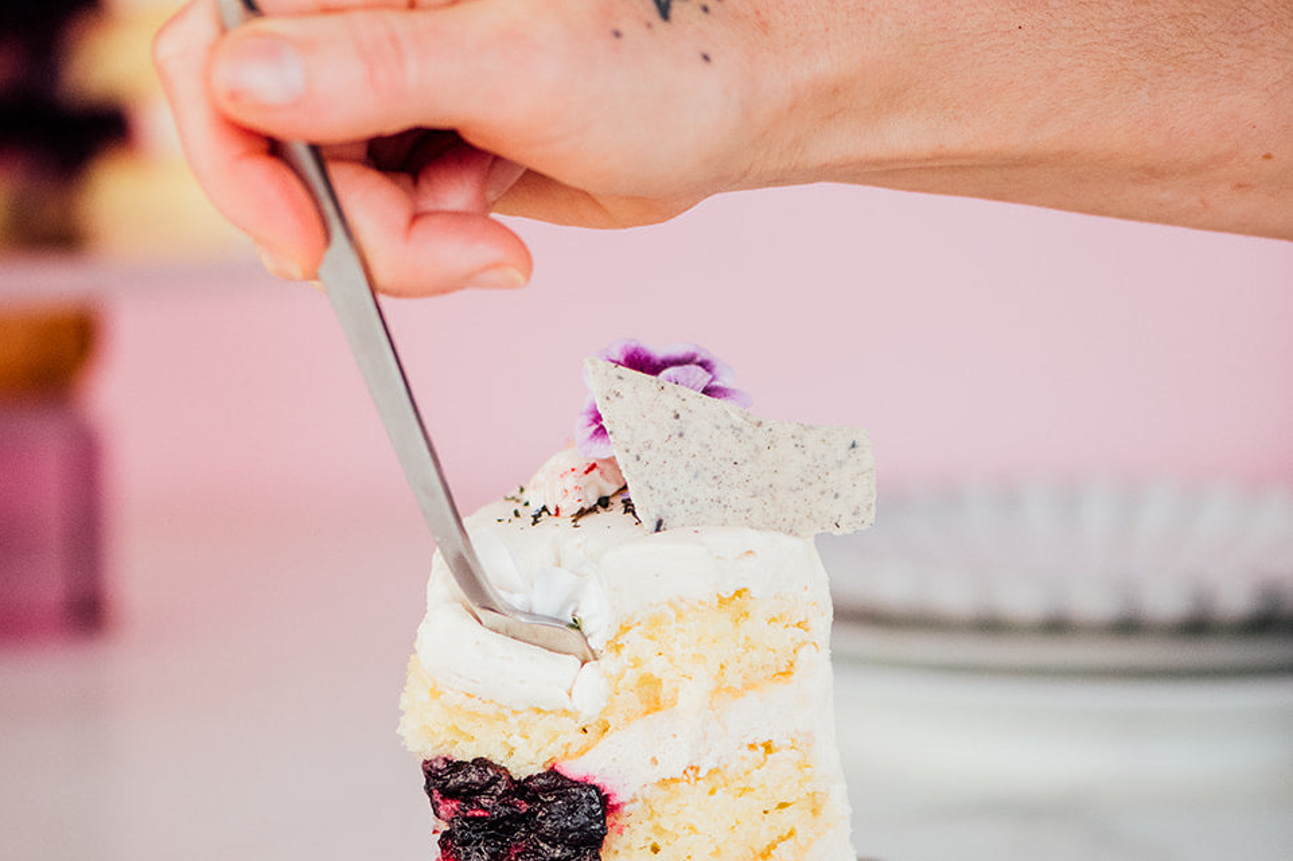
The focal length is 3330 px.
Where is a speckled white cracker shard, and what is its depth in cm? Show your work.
Pixel: (729, 460)
Endpoints: (603, 421), (872, 505)
Apparent size = √((872 − 603)² + (505 − 421)²) = 282 px
Physical size ≈ 5.9 cm
Depth = focal length × physical size ÷ apparent size = 3330 × 5.9 ÷ 282 = 69.7 cm
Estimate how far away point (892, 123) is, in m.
0.79
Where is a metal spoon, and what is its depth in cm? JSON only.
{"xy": [398, 385], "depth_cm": 65.0}
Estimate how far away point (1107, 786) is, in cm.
92.5
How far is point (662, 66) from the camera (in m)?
0.69
